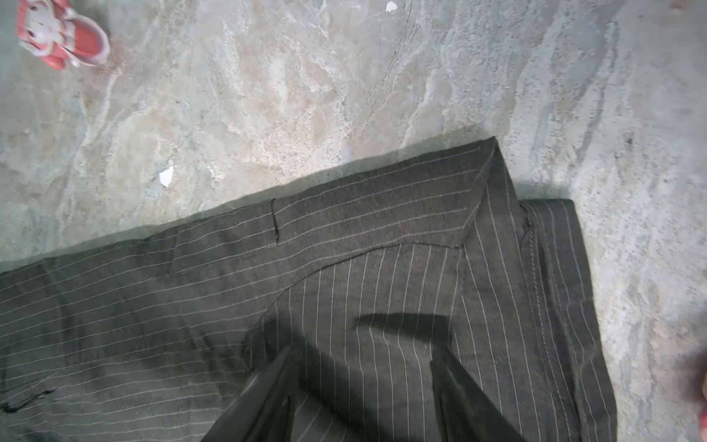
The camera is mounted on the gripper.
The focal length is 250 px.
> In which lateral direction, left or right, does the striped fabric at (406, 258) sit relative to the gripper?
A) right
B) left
A)
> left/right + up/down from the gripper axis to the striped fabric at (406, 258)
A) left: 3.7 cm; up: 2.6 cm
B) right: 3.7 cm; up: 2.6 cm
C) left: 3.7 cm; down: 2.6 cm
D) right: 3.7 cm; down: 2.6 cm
D)
